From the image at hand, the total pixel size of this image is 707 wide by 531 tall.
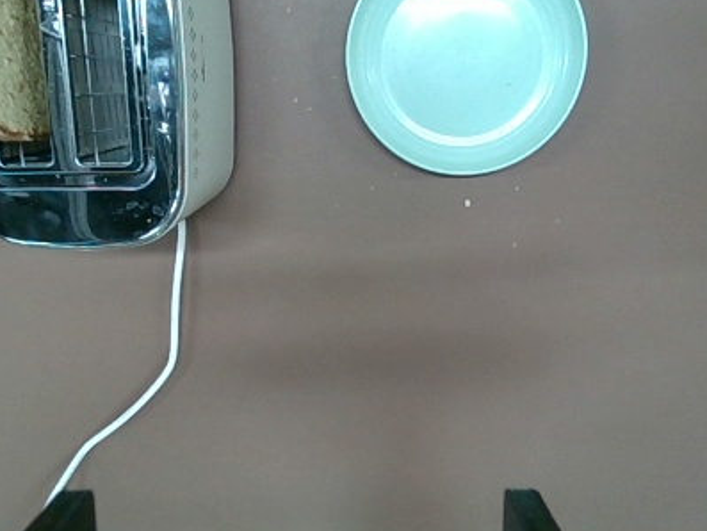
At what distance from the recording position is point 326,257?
2.094 ft

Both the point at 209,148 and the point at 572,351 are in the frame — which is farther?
the point at 572,351

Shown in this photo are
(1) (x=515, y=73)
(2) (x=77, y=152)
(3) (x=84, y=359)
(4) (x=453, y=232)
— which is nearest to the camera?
(2) (x=77, y=152)

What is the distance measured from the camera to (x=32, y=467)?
70.5 centimetres

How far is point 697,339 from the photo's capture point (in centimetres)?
64.9

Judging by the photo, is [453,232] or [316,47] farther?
[453,232]

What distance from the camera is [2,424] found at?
693 millimetres

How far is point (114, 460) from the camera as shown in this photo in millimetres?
699

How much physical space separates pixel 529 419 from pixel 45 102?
508 millimetres

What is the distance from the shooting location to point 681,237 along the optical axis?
0.62 meters

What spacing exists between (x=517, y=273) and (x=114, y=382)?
40.1 centimetres

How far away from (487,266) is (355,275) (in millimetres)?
121

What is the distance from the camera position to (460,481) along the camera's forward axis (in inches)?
27.35

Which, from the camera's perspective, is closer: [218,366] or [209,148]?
[209,148]

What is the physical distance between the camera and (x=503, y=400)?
0.67 meters

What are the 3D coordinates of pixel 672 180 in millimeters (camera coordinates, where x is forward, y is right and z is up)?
(612, 283, 75)

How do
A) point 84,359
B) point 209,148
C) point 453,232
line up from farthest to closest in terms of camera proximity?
point 84,359, point 453,232, point 209,148

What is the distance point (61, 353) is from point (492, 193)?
1.440 feet

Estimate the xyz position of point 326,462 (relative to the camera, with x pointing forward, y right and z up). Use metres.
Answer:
(0.693, -0.027, -0.196)

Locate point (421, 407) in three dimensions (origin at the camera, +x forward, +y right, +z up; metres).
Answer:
(0.675, 0.065, -0.137)

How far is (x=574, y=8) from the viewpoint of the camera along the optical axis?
21.91 inches

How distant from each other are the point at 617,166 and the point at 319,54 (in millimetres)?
280

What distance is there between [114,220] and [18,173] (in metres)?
0.07
